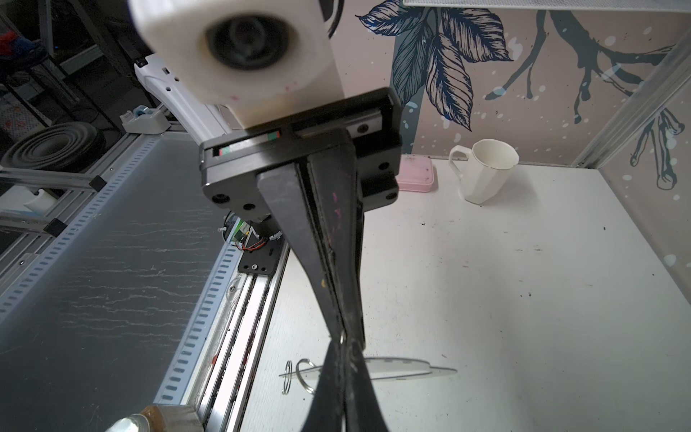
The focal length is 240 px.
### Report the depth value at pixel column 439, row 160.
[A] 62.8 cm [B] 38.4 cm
A

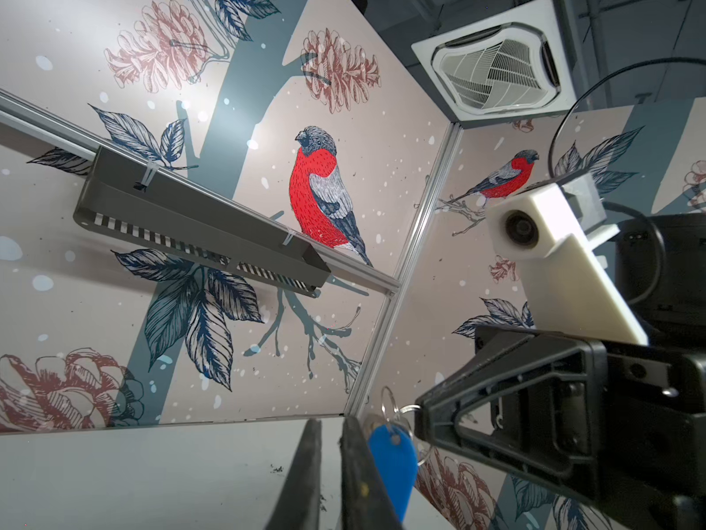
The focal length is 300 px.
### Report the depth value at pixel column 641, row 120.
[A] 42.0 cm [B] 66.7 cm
B

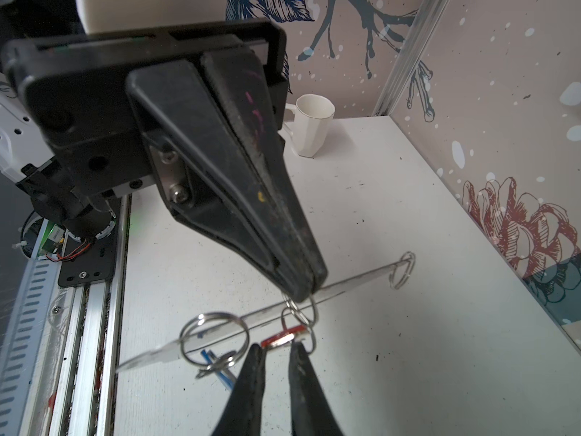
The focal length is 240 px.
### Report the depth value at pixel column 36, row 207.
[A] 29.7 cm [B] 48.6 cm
A

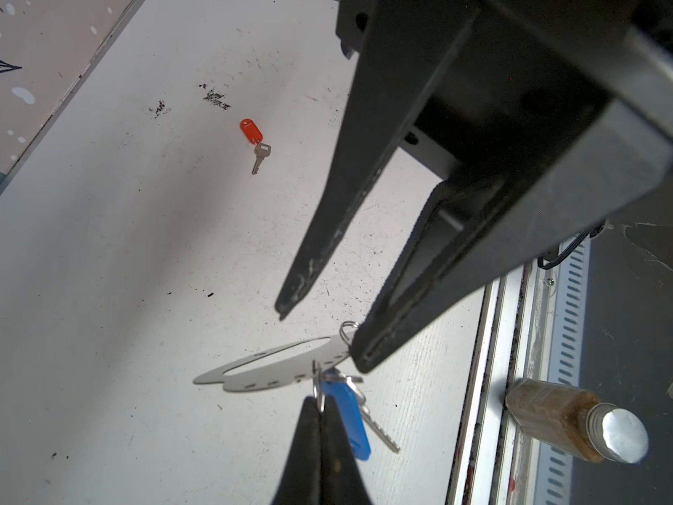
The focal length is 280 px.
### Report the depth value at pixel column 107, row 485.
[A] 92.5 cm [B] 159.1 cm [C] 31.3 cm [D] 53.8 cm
C

